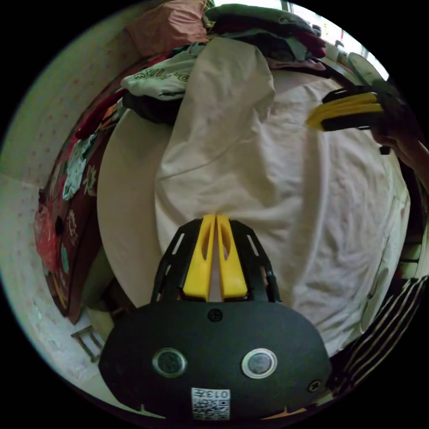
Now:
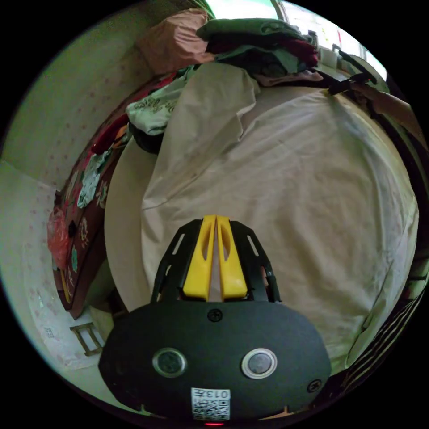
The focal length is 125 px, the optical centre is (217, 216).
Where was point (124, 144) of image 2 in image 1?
[115, 122]
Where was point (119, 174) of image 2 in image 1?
[112, 153]
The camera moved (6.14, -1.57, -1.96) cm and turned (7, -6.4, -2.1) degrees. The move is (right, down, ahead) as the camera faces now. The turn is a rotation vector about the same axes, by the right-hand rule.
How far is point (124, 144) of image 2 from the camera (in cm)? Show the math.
Match in image 1: (115, 122)
Lens distortion: too large to triangulate
Depth by eye ≈ 42.7 cm
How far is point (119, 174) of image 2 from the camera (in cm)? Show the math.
Match in image 1: (112, 153)
Lens distortion: too large to triangulate
Depth by eye ≈ 32.5 cm
